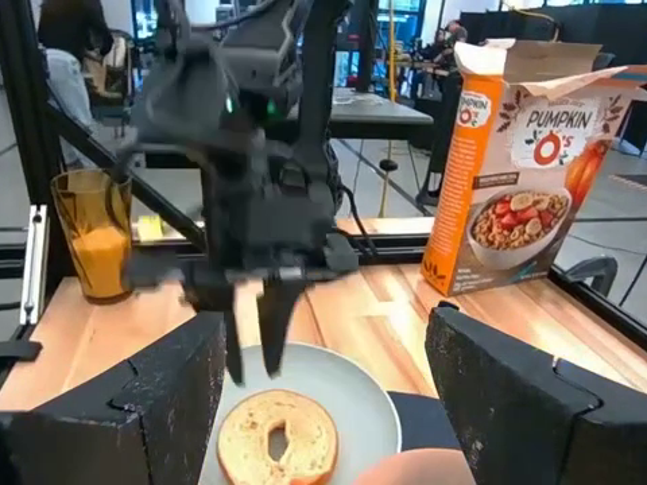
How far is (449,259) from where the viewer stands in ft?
1.98

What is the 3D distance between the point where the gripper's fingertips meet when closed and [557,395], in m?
0.06

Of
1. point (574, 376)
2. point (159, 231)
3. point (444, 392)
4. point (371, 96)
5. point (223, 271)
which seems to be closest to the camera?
point (574, 376)

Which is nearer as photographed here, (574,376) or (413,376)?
(574,376)

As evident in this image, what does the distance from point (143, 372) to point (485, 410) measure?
0.06 meters

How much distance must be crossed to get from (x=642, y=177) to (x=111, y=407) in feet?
17.96

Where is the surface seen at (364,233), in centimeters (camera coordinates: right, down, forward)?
(6.5, -1.4, 72.1)

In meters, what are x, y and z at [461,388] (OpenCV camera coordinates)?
(0.028, 0.030, 0.090)

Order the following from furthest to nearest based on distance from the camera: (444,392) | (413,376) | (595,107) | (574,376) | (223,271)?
(595,107) → (413,376) → (223,271) → (444,392) → (574,376)

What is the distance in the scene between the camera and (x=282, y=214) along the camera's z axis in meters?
0.30

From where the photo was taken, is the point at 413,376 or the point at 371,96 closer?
the point at 413,376

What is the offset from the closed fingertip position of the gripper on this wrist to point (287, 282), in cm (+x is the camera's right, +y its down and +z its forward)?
(-2.8, 0.9, 19.8)

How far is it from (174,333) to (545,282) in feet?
2.34

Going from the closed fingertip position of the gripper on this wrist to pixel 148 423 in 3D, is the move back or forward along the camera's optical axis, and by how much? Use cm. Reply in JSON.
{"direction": "back", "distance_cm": 5.1}

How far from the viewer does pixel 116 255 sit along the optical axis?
0.52m

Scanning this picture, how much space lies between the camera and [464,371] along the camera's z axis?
0.292 ft

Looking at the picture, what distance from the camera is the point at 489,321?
58.2cm

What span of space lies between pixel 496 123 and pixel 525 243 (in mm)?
195

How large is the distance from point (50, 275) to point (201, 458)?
1.879 feet

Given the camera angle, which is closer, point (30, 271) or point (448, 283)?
point (30, 271)

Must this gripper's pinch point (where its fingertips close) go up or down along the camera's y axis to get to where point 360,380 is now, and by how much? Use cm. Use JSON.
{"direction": "down", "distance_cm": 11.4}

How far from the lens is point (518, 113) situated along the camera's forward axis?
0.53m

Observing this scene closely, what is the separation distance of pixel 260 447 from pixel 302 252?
0.16 m

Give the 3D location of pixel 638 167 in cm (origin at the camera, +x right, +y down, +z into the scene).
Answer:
(327.3, -78.1, 477.7)

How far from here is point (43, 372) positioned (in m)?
0.42

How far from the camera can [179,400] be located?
70 mm

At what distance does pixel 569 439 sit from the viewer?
0.204ft
